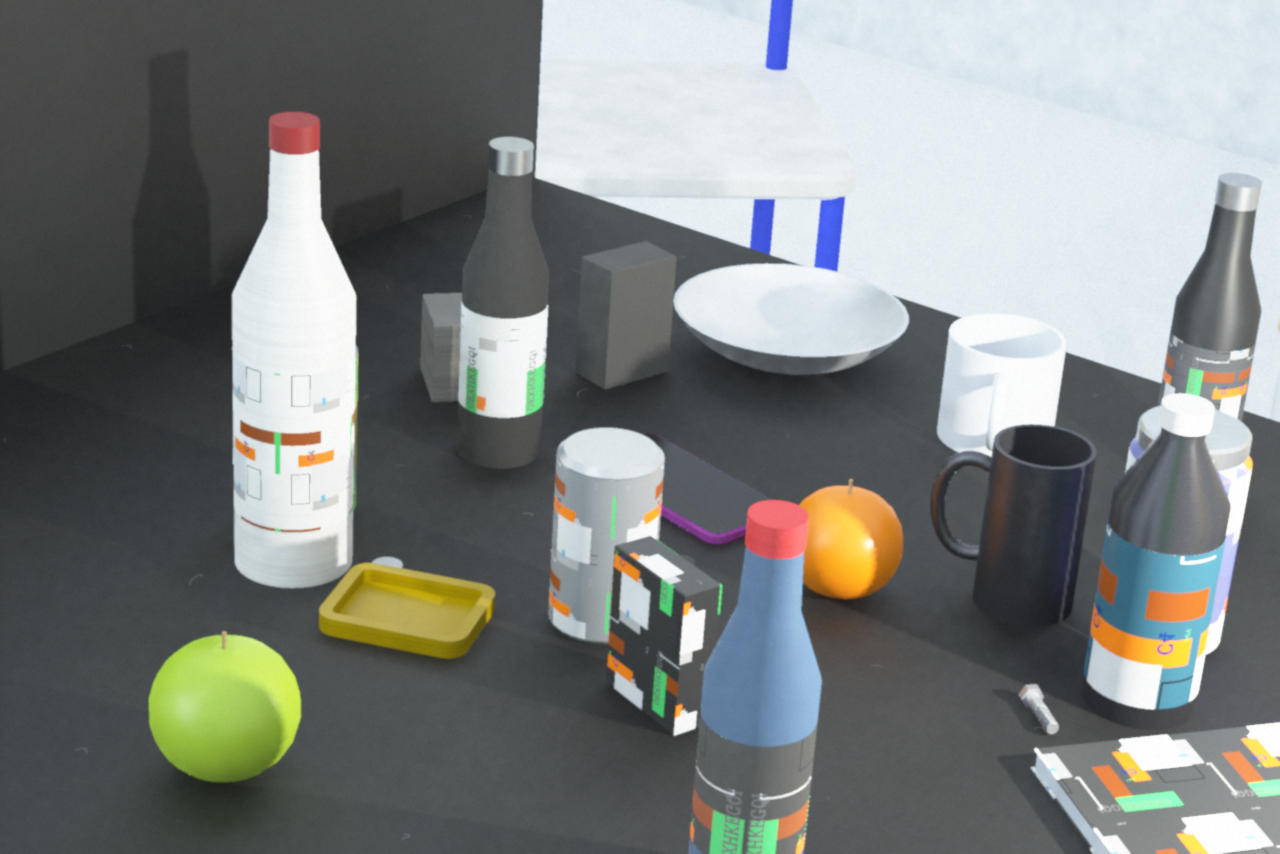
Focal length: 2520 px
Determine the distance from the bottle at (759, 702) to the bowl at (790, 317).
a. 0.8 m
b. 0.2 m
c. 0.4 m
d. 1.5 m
a
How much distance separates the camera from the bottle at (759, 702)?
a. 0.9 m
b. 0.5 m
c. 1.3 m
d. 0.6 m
c
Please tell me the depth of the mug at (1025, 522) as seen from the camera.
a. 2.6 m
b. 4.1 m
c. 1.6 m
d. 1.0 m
c
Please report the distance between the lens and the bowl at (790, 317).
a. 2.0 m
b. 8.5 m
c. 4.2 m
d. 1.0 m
a
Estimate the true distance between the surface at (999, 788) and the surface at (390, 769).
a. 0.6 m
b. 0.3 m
b
